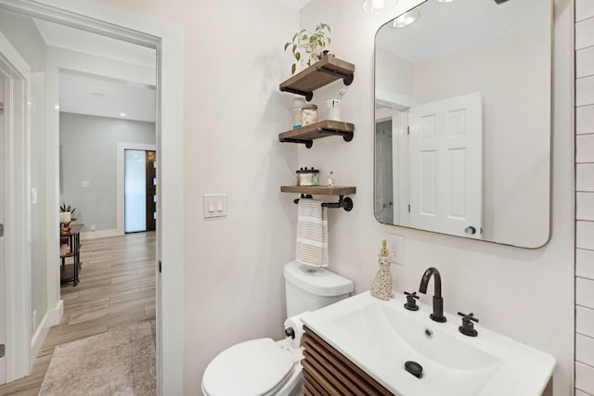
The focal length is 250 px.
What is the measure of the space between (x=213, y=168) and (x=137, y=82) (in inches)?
83.7

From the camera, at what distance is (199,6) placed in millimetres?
1317

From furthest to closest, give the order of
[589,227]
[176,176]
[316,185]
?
[316,185], [176,176], [589,227]

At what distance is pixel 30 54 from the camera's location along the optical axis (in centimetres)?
183

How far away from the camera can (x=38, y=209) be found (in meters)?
2.08

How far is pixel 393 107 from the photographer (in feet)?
3.74

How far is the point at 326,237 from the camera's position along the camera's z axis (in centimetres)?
138

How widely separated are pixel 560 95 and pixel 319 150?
1.04 m

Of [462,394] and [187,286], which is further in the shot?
[187,286]

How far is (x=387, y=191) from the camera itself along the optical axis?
117cm

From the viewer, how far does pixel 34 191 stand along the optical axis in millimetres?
1947

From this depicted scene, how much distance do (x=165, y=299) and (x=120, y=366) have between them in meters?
1.16

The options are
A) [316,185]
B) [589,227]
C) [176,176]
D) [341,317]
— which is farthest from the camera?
[316,185]

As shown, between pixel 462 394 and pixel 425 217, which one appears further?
pixel 425 217

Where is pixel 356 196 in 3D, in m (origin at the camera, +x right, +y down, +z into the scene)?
(0.32, -0.01, 1.34)

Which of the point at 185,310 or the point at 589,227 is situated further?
the point at 185,310

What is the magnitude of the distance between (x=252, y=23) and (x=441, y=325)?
1.77 metres

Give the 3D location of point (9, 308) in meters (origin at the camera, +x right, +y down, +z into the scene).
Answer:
(-1.86, 0.72, 1.63)

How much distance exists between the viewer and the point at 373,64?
122 cm

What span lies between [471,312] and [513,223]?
13.7 inches

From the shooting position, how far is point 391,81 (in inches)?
45.5

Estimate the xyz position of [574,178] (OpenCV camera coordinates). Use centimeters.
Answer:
(75, -5, 68)

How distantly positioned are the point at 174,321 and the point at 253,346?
1.37 feet
